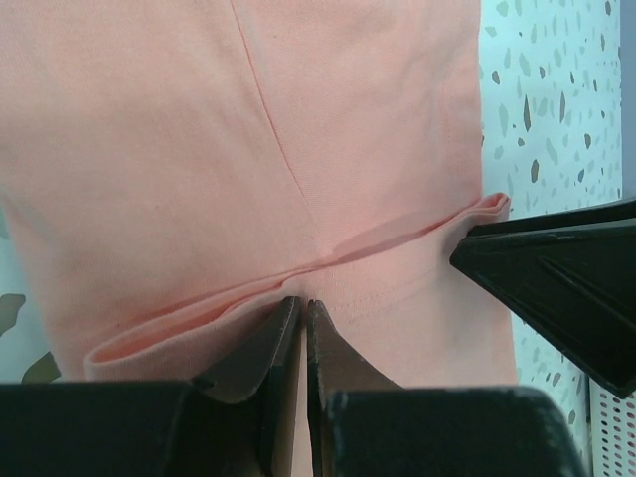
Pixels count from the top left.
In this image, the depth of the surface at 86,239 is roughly 4.2 inches.
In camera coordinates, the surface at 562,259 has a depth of 6.0 inches.
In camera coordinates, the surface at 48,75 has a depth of 3.9 inches.
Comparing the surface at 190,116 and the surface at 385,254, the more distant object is the surface at 385,254.
